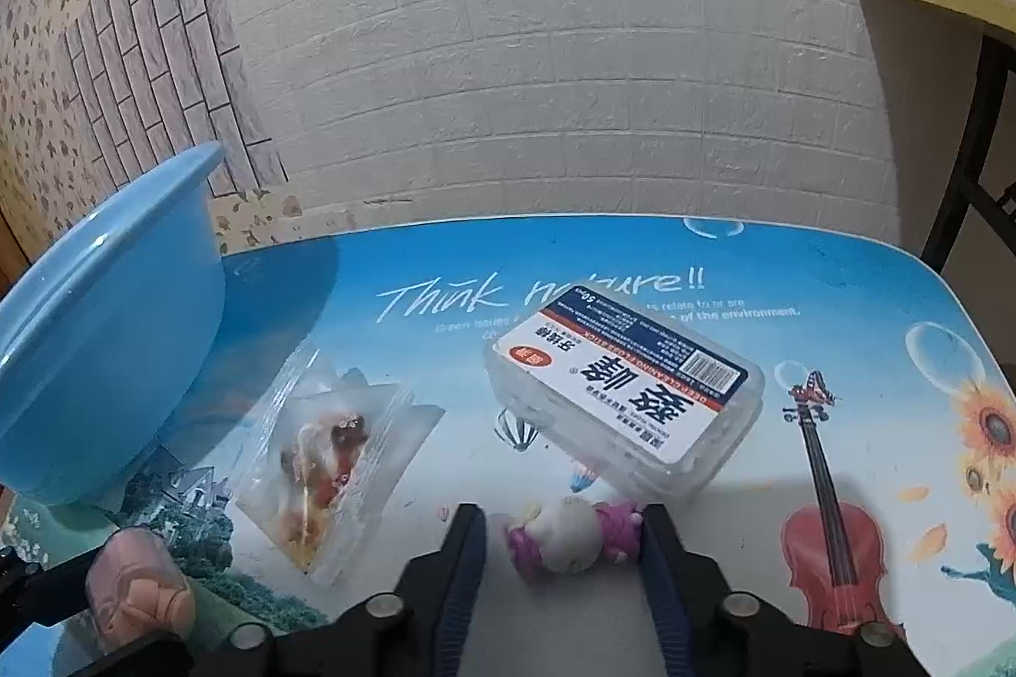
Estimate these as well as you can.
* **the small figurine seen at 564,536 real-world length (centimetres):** 3.5
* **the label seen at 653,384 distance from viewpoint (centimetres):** 13.3
